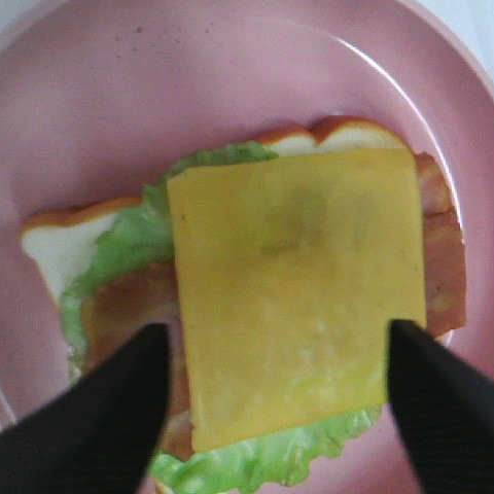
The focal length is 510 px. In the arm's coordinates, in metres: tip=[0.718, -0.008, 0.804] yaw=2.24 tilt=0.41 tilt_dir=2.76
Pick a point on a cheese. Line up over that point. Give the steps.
Cheese: pixel (301, 247)
Where the gripper would land: (237, 314)
Offset right in the image ≈ 0.020 m
Offset up in the image ≈ 0.020 m
Image right, in the arm's axes = (cos(yaw), sin(yaw)) = (cos(2.24), sin(2.24)) = (-0.620, 0.784)
Image up, in the arm's axes = (-sin(yaw), cos(yaw)) = (-0.784, -0.620)
Move = offset right × image right + offset up × image up = 0.020 × (-0.620, 0.784) + 0.020 × (-0.784, -0.620) = (-0.028, 0.003) m
Target = tip + move = (0.718, -0.008) + (-0.028, 0.003) = (0.690, -0.005) m
Distance to move = √((-0.028)² + 0.003²) = 0.028 m
Lined up before the move (within 0.02 m)? 0.028 ≥ 0.02, so no
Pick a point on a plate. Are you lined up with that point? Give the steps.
Plate: pixel (104, 90)
Where the gripper would land: (237, 314)
Offset right in the image ≈ -0.033 m
Offset up in the image ≈ 0.066 m
Image right, in the arm's axes = (cos(yaw), sin(yaw)) = (cos(2.24), sin(2.24)) = (-0.620, 0.784)
Image up, in the arm's axes = (-sin(yaw), cos(yaw)) = (-0.784, -0.620)
Move = offset right × image right + offset up × image up = -0.033 × (-0.620, 0.784) + 0.066 × (-0.784, -0.620) = (-0.031, -0.067) m
Target = tip + move = (0.718, -0.008) + (-0.031, -0.067) = (0.687, -0.075) m
Distance to move = √((-0.031)² + (-0.067)²) = 0.074 m
Lined up (within 0.02 m)? 0.074 ≥ 0.02, so no
